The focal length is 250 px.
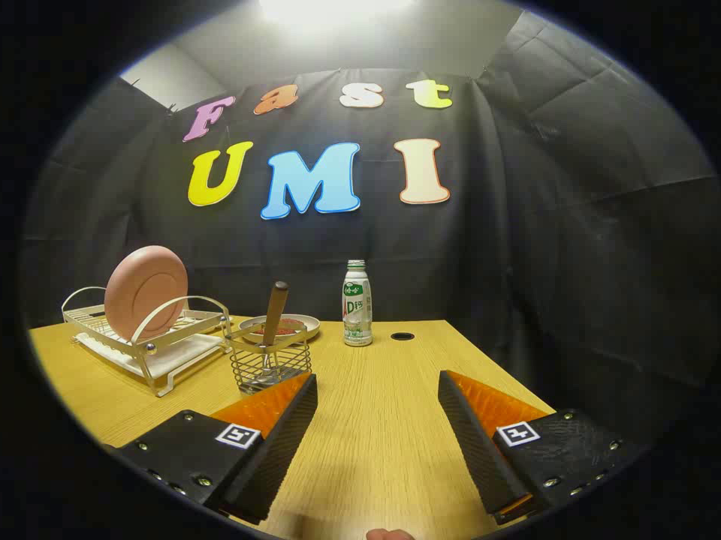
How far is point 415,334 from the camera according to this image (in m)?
0.551

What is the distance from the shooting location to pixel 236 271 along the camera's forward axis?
77.1cm

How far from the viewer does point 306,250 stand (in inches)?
29.83

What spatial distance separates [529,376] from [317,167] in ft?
3.344

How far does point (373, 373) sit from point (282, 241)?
58.0cm

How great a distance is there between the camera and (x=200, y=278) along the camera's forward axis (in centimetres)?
77.2

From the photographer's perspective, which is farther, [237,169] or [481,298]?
[237,169]

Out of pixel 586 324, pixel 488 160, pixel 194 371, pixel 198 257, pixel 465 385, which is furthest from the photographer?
pixel 198 257

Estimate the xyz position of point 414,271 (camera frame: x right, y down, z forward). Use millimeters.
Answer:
(160, 6, 725)

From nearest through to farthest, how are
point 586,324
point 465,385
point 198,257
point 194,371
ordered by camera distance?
1. point 465,385
2. point 194,371
3. point 586,324
4. point 198,257

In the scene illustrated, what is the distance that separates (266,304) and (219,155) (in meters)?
0.740

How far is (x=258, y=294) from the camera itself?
2.507 feet

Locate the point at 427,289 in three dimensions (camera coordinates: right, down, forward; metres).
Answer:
(0.202, 0.066, 0.720)

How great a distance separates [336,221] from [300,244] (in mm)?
143

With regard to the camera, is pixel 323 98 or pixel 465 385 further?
pixel 323 98

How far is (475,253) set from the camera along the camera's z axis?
0.716 m

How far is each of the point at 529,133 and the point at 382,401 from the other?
893 millimetres

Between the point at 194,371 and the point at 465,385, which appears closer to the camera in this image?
the point at 465,385

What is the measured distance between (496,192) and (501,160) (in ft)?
0.520

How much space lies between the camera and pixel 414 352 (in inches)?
16.87

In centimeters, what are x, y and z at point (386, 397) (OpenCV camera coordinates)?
(2.9, 17.9, 26.2)

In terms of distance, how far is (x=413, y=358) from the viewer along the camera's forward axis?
395 mm

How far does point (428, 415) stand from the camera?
212 millimetres
